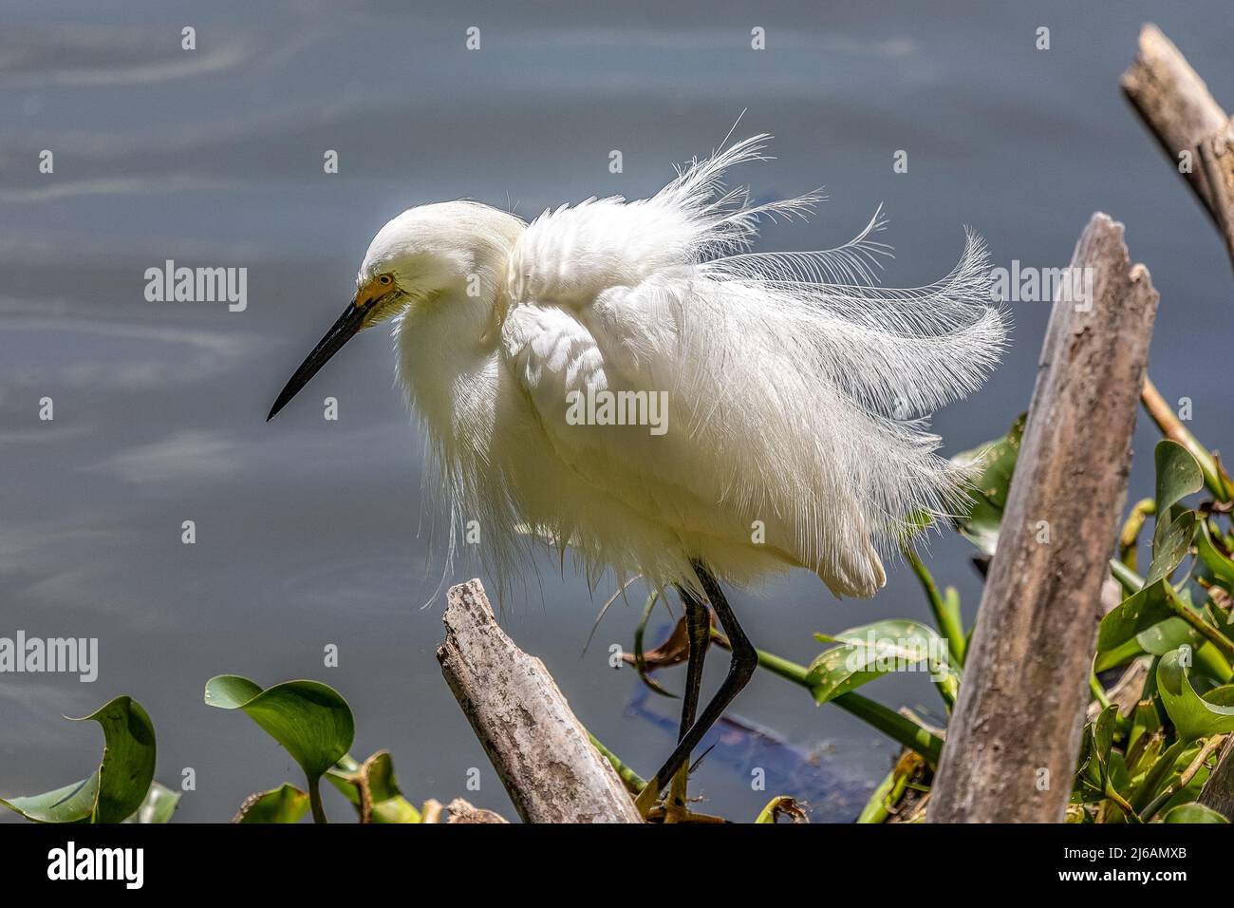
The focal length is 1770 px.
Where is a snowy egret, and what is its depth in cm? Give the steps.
Location: (673, 388)
Endpoints: (337, 324), (963, 477)
Size in the image = √((963 − 337)² + (477 − 324)²) = 644 px
True size ≈ 40.7 cm
Distance from the camera = focal length × true size / size in the image = 1770 × 40.7 / 644 = 111.9 cm
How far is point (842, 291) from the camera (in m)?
1.142
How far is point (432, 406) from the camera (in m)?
1.138
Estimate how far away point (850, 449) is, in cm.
112.0
